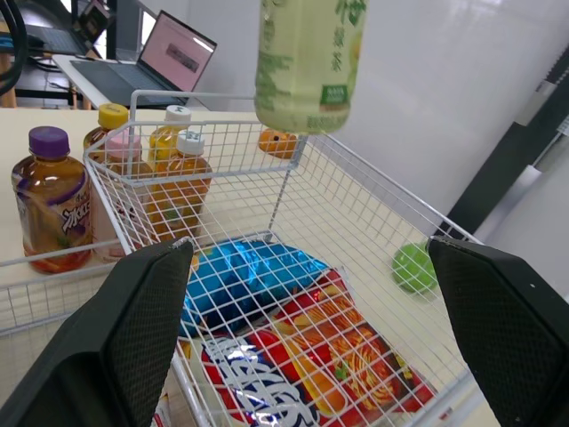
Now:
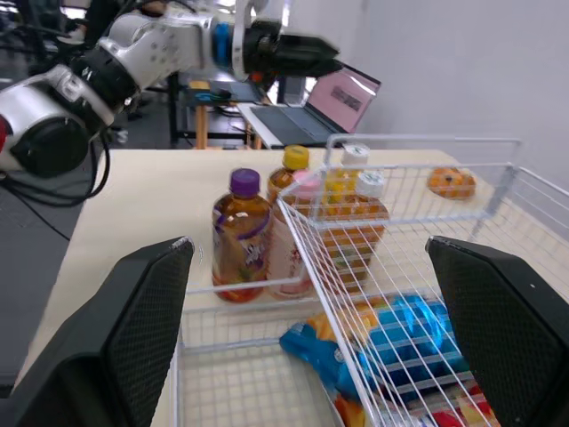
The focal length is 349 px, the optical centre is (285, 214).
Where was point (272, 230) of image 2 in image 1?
[91, 193]
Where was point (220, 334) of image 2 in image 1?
[39, 310]
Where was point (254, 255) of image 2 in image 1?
[72, 221]
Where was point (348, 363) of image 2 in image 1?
hidden
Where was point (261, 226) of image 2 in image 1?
[76, 189]
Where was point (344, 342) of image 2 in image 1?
hidden
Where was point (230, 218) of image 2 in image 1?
[37, 182]
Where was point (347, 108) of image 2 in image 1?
[184, 69]
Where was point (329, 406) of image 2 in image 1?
hidden
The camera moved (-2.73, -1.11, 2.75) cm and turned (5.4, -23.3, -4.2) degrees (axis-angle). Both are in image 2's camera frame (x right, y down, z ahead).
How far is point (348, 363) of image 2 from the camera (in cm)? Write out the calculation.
In image 1: hidden, so can't triangulate
Estimated depth ≈ 15.1 cm
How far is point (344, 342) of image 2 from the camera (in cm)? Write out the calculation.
In image 1: hidden, so can't triangulate
Estimated depth ≈ 16.1 cm
